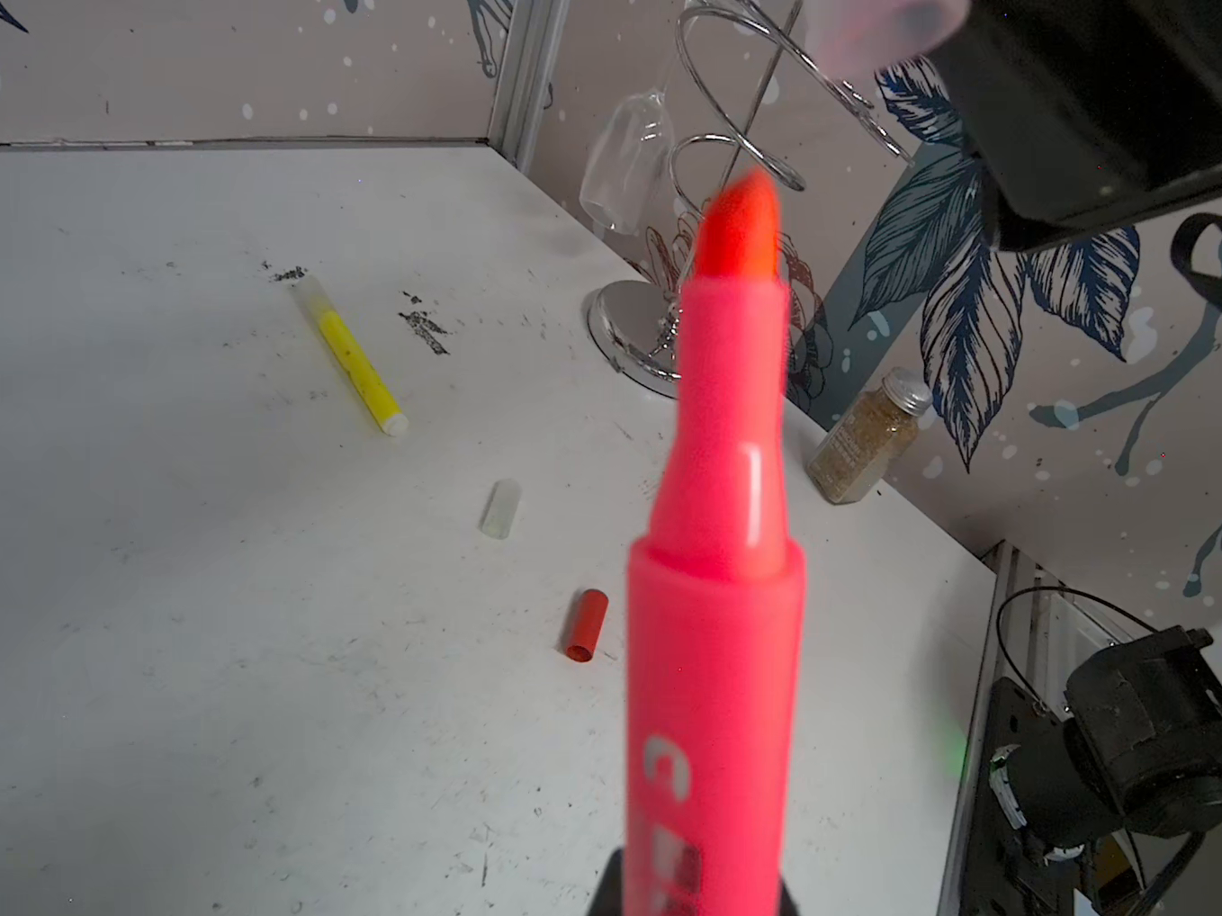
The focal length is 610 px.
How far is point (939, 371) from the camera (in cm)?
61.8
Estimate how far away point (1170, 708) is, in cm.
32.6
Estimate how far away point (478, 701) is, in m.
0.300
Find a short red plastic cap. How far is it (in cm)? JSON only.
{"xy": [584, 624], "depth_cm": 34.0}
